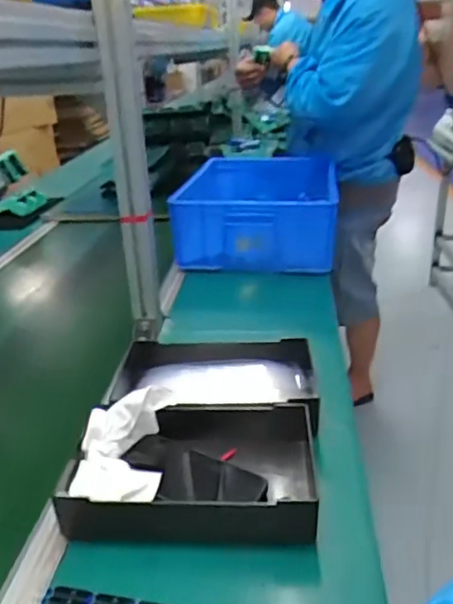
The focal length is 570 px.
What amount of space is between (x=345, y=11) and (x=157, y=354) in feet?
3.353

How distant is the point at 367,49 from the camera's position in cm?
144.7

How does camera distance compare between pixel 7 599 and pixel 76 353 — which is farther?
pixel 76 353

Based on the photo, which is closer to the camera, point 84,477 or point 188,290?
point 84,477

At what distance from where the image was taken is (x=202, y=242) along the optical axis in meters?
1.202

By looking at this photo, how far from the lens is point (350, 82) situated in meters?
1.429

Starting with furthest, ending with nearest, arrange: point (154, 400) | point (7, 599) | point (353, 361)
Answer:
point (353, 361), point (154, 400), point (7, 599)

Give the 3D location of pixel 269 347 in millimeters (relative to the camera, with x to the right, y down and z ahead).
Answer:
(62, 65, 813)

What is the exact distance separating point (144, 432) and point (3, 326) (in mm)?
889

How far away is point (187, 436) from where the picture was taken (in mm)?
682

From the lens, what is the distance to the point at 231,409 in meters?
0.674

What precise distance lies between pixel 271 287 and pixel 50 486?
0.597 meters

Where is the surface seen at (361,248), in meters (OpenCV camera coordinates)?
(0.408, -0.162, 1.740)

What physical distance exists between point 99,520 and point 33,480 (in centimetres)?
39.9

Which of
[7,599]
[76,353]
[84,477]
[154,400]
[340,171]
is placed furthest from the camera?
[340,171]

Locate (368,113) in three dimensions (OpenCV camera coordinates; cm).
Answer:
(36.2, -48.0, 148.7)

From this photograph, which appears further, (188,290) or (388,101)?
(388,101)

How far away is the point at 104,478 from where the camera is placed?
58.0cm

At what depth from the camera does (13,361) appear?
1.421m

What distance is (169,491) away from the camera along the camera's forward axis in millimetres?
706

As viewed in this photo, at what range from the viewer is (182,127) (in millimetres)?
2511

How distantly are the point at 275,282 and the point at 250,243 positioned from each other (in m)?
0.104

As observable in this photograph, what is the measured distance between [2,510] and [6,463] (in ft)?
0.241
